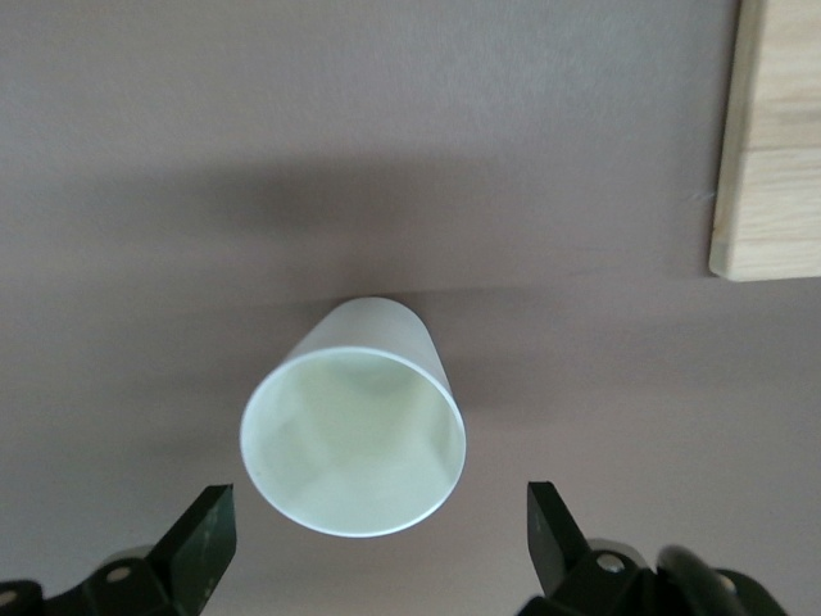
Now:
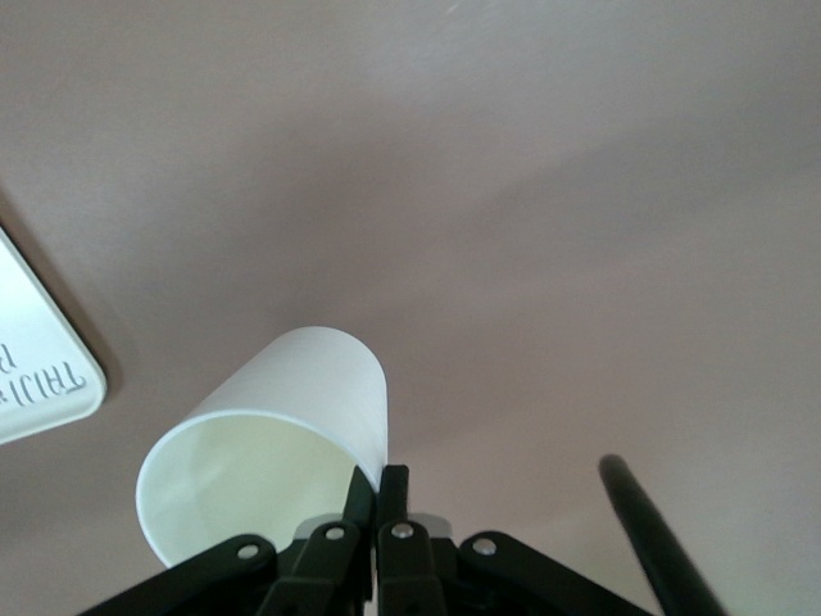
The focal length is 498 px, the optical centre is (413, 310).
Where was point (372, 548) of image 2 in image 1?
on the gripper
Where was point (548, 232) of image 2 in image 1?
[207, 259]
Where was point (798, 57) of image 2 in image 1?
[579, 121]
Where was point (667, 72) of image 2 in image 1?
[400, 78]
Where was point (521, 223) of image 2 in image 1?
[169, 233]
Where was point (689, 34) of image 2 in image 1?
[436, 32]
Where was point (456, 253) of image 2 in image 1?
[68, 247]
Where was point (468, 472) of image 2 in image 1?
[70, 567]
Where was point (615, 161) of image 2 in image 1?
[313, 184]
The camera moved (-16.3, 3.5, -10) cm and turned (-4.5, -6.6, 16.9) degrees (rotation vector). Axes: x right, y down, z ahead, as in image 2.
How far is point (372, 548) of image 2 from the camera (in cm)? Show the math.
Match in image 1: it moves with the camera, so can't triangulate
Estimated depth ≈ 12.8 cm
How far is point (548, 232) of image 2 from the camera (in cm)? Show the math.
Match in image 1: (207, 259)
Lens distortion: small
Without the rotation = (207, 259) rotated by (4.5, 6.6, -16.9) degrees = (258, 275)
Disparity in x = 258 - 548 = -290 px
Pixels from centre = 258 - 413 = -155 px
Depth = (focal length · move right - pixels from centre · move ahead) / disparity = (498 · (-16.3) - (-155) · (-10)) / (-290) = (-8117.4 - 1550) / (-290) = -9667.4 / (-290) = 33.3 cm
